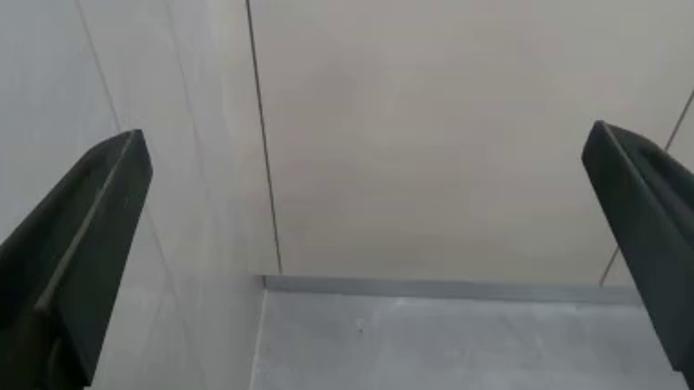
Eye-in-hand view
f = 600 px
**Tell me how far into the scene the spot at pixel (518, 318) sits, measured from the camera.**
34.3 inches

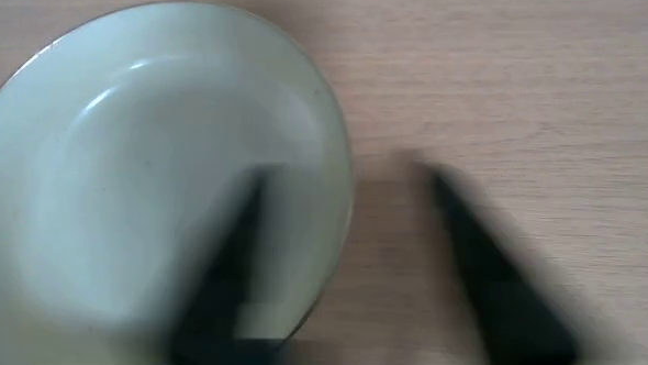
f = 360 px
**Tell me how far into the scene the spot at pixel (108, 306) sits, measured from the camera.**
5.6 inches

